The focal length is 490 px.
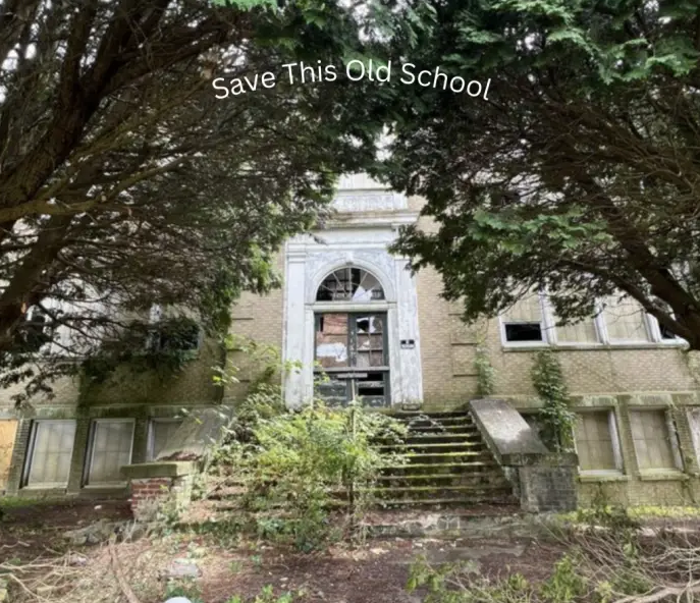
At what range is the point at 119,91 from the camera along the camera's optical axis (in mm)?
4519

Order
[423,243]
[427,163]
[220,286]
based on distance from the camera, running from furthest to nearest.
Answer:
[220,286], [423,243], [427,163]

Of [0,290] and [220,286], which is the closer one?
[0,290]

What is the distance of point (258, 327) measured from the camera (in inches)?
482

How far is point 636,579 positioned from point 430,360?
326 inches

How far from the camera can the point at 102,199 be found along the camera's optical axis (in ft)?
14.5

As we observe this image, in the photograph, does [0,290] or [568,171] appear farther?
[0,290]

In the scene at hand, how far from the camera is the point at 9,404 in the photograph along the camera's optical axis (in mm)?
11927

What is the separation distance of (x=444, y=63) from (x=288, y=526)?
5.74 meters

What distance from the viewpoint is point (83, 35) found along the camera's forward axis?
13.0 feet

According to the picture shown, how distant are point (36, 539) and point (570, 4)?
900 centimetres

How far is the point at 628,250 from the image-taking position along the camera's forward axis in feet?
18.8

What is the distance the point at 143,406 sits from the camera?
11.7 metres

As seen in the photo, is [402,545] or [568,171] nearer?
[568,171]

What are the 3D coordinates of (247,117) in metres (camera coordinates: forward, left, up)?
(5.09, 1.08, 1.94)

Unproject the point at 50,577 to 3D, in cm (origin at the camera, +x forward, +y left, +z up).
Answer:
(367, 221, -203)

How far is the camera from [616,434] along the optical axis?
11123 millimetres

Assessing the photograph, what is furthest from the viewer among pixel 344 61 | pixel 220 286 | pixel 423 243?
pixel 220 286

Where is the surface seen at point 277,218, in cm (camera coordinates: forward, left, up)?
(782, 116, 134)

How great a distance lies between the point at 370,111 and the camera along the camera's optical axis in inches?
166

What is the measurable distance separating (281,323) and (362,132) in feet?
27.4

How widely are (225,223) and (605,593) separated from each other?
5829 millimetres

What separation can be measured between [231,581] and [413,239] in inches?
192
